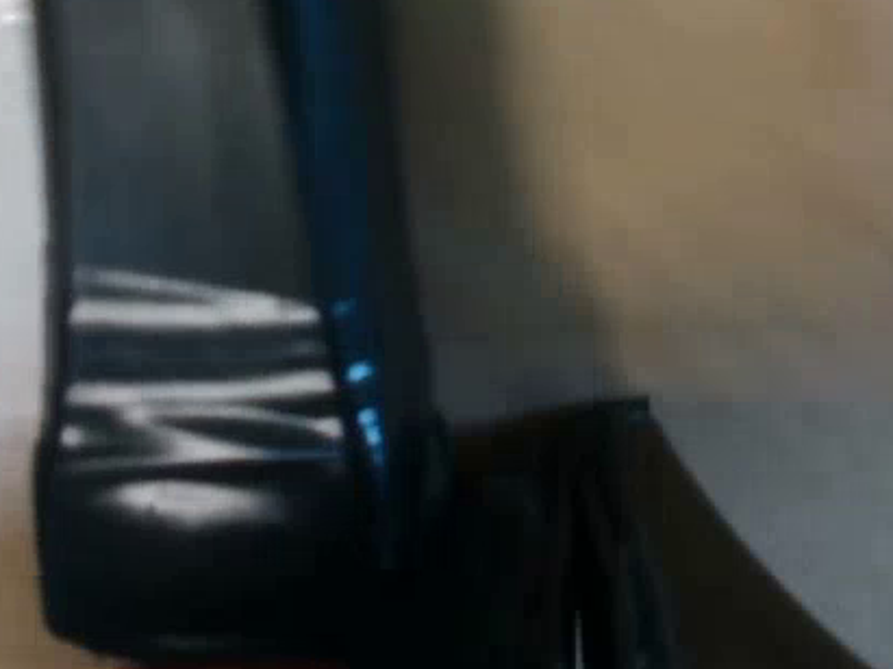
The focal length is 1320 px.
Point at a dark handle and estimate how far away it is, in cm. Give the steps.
Pixel: (198, 216)
Opposite edges: (47, 171), (396, 148)
Size in the image = √((396 − 47)² + (171 − 148)²) = 350 px
Actual size ≈ 2.6 cm
Distance from the camera = focal length × actual size / size in the image = 1320 × 2.6 / 350 = 9.8 cm
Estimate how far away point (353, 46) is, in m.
0.095
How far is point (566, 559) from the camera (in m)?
0.087
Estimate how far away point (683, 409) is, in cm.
11.8
